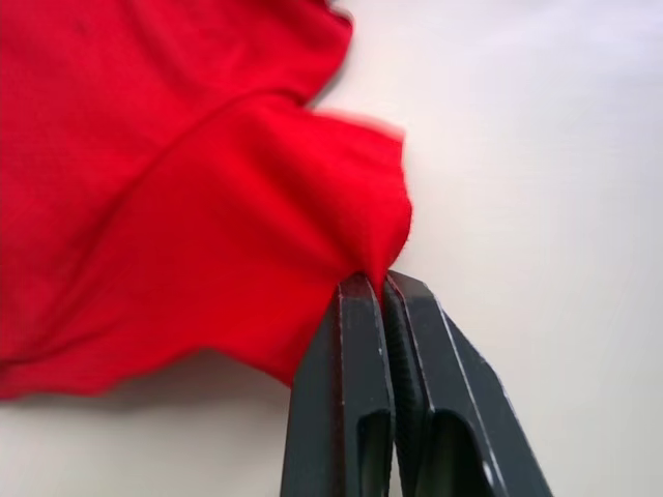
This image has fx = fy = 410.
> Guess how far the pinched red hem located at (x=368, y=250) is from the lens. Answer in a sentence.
Along the camera's viewing axis, the pinched red hem located at (x=368, y=250) is 3.8 inches out.
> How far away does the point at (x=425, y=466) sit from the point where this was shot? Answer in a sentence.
The point at (x=425, y=466) appears at a camera distance of 2.4 inches.
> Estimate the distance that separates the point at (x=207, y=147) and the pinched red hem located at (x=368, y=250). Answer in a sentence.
The point at (x=207, y=147) and the pinched red hem located at (x=368, y=250) sit about 3.0 inches from each other.
